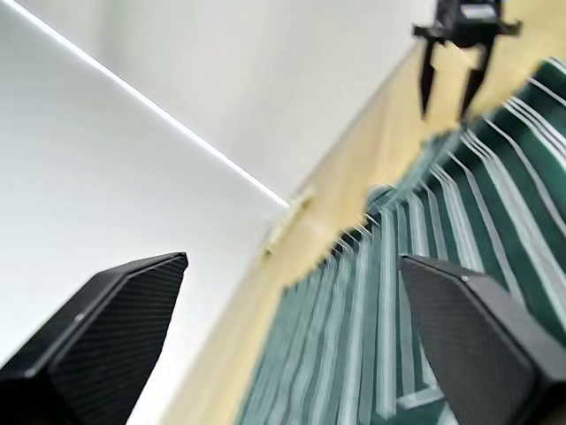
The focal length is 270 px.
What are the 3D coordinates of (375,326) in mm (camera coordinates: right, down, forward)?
(78, 84, 231)

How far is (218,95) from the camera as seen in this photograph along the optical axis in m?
0.943

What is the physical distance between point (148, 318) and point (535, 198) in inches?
8.82

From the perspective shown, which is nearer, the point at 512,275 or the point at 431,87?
the point at 512,275

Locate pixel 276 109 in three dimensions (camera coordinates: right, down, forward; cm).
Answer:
(-3.1, -40.9, 92.0)

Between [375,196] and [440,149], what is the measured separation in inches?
4.10

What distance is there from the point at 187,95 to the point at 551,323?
3.643 feet

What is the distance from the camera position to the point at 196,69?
91.1cm

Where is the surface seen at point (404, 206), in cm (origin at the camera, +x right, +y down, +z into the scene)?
(13.1, -2.4, 29.3)

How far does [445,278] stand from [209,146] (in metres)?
1.110

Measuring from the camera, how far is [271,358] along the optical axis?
1.205ft

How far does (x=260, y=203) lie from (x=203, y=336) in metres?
0.534

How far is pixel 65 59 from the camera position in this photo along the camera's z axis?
90.5cm

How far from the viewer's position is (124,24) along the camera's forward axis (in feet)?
2.897

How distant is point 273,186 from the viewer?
1.107 m

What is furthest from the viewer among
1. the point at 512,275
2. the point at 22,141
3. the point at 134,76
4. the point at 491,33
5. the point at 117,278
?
the point at 134,76

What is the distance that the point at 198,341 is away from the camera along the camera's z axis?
0.713 metres

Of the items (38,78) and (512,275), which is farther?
(38,78)

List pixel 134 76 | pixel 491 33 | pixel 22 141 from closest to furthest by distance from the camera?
pixel 491 33
pixel 22 141
pixel 134 76

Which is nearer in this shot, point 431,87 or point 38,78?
point 431,87

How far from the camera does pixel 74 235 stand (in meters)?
0.665

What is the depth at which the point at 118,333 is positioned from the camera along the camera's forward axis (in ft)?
0.204

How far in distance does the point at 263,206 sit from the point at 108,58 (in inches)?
30.27
